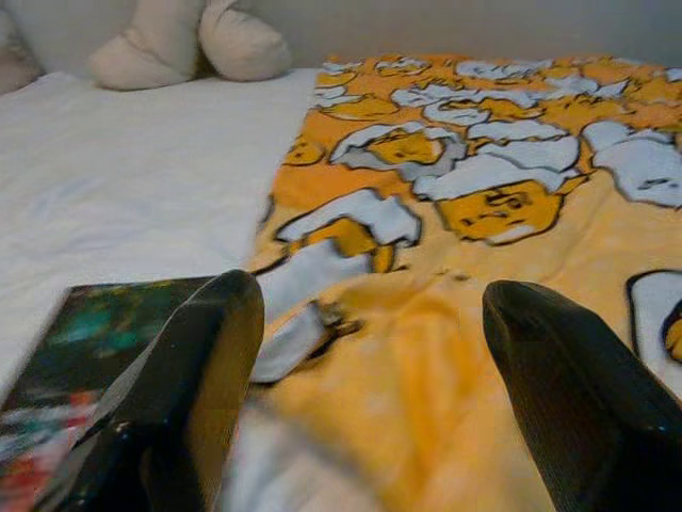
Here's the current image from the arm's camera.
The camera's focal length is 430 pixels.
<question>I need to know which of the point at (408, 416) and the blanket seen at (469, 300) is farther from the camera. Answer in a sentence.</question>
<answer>Between the point at (408, 416) and the blanket seen at (469, 300), the greater distance from the camera belongs to the blanket seen at (469, 300).</answer>
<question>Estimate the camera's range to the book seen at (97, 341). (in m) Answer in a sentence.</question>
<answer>Looking through the camera, the book seen at (97, 341) is about 0.292 meters away.</answer>
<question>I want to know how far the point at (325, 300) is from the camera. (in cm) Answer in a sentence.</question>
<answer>Relative to the camera, the point at (325, 300) sits at a depth of 24.3 centimeters.</answer>
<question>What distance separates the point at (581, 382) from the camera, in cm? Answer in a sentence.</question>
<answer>The point at (581, 382) appears at a camera distance of 6.4 centimeters.</answer>
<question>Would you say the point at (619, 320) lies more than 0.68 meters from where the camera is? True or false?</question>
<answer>false</answer>
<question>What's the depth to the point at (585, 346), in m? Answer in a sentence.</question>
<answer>Looking through the camera, the point at (585, 346) is about 0.068 meters away.</answer>
